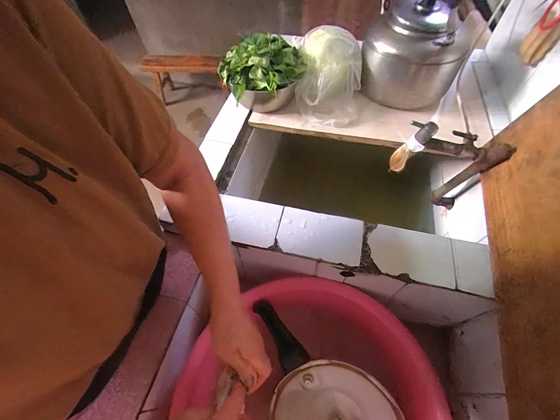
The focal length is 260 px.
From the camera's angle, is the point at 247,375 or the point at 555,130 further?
the point at 555,130

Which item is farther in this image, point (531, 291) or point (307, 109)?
point (307, 109)

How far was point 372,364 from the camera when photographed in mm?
478

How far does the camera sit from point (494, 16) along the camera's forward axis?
0.71 meters

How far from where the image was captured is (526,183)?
1.414 feet

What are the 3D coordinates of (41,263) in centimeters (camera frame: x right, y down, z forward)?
(-17.7, 4.0, 19.7)

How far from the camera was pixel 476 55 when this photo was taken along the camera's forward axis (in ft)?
2.63

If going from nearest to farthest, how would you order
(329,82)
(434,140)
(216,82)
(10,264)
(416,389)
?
(10,264), (416,389), (434,140), (329,82), (216,82)

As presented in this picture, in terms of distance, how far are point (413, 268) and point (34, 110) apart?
19.63 inches

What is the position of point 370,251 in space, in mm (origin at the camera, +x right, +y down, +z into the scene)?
(157, 73, 461)

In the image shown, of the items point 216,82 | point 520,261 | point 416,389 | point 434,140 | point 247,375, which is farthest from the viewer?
point 216,82

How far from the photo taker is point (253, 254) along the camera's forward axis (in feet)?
1.64

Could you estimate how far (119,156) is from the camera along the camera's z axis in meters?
0.25

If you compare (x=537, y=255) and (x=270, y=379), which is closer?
(x=537, y=255)

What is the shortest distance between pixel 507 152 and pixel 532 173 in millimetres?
68

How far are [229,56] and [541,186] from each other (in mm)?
653

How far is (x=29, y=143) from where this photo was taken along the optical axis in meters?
0.18

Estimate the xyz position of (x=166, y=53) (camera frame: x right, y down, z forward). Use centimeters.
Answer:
(-77.6, -107.0, 181.1)

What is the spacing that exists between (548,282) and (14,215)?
57.4 cm

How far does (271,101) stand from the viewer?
23.88 inches

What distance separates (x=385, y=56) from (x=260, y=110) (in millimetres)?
302

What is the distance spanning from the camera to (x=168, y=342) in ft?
1.40

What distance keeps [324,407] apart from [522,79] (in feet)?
2.66
